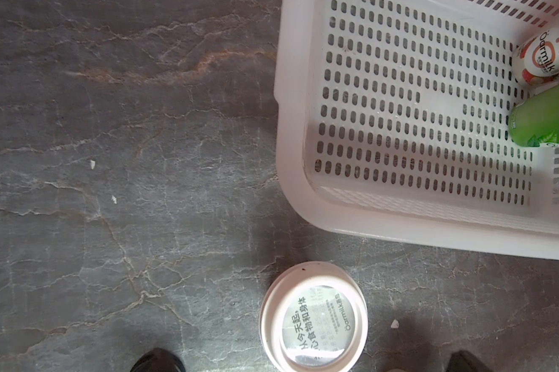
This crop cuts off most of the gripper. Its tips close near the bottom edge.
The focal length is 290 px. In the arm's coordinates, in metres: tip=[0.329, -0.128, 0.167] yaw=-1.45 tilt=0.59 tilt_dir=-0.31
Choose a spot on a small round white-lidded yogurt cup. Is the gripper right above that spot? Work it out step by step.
Small round white-lidded yogurt cup: pixel (312, 319)
Spot straight below the gripper: (276, 303)
Offset right in the picture ≈ 0.025 m
Offset up in the picture ≈ -0.014 m
Picture right, in the arm's axes = (cos(yaw), sin(yaw)) = (cos(-1.45), sin(-1.45)) = (0.121, -0.993)
Picture up, in the arm's axes = (-sin(yaw), cos(yaw)) = (0.993, 0.121)
Move = offset right × picture right + offset up × picture up = 0.025 × (0.121, -0.993) + (-0.014) × (0.993, 0.121) = (-0.011, -0.027) m
Goal = tip + move = (0.329, -0.128) + (-0.011, -0.027) = (0.318, -0.155) m
Length of the move = √((-0.011)² + (-0.027)²) = 0.029 m
Lined up (within 0.02 m)? 0.029 ≥ 0.02, so no
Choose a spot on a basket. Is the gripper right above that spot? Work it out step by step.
Basket: pixel (403, 164)
Spot straight below the gripper: (276, 303)
Offset right in the picture ≈ 0.137 m
Offset up in the picture ≈ 0.100 m
Picture right, in the arm's axes = (cos(yaw), sin(yaw)) = (cos(-1.45), sin(-1.45)) = (0.121, -0.993)
Picture up, in the arm's axes = (-sin(yaw), cos(yaw)) = (0.993, 0.121)
Move = offset right × picture right + offset up × picture up = 0.137 × (0.121, -0.993) + 0.100 × (0.993, 0.121) = (0.116, -0.124) m
Goal = tip + move = (0.329, -0.128) + (0.116, -0.124) = (0.445, -0.252) m
Length of the move = √(0.116² + (-0.124)²) = 0.170 m
Lined up (within 0.02 m)? 0.170 ≥ 0.02, so no
